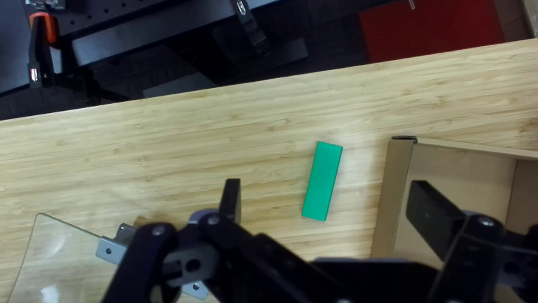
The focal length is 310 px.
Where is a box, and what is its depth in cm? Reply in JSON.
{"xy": [484, 176], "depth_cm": 36.8}
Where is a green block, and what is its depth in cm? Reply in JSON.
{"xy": [328, 150], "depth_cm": 36.1}
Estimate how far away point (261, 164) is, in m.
0.385
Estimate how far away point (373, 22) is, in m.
1.120
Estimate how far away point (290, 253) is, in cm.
9.1
